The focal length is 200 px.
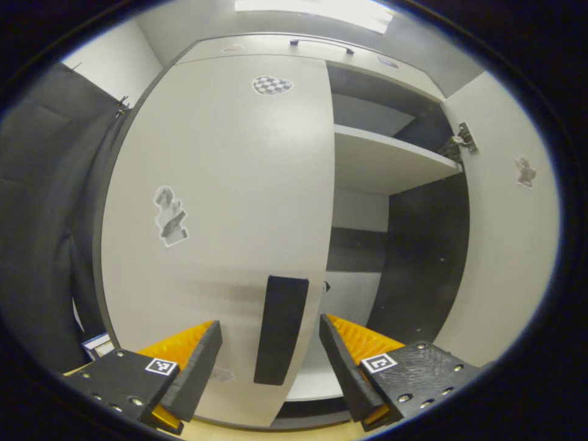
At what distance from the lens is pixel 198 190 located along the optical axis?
0.562 feet

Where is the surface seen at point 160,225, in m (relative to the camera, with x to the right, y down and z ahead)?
(-0.133, 0.005, 0.164)

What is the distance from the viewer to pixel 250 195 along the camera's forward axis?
0.18 m

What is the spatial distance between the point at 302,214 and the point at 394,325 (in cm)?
43.0

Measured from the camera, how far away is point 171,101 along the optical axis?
0.576 ft

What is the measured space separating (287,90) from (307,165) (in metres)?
0.12

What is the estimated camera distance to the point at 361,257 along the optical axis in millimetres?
507

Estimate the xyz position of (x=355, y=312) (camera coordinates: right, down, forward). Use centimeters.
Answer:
(18.8, 30.0, 49.4)

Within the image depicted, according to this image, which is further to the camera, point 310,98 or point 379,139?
point 379,139

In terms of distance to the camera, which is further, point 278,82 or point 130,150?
point 278,82

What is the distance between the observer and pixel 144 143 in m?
0.17

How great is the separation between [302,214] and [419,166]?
255 mm

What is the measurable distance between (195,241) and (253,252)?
0.06 meters

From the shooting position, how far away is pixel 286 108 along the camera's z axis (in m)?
0.19

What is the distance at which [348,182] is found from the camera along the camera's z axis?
45.3 cm

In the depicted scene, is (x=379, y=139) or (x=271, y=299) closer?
(x=271, y=299)

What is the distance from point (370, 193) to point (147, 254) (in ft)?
1.75

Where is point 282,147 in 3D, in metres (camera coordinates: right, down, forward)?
(-0.010, -0.084, 0.184)

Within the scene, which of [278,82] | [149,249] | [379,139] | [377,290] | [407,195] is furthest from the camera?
[377,290]

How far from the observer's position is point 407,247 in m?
0.41

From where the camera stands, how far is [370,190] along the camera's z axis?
1.624ft

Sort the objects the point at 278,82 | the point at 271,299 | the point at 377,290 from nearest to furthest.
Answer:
1. the point at 271,299
2. the point at 278,82
3. the point at 377,290

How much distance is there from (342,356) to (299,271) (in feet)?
0.33
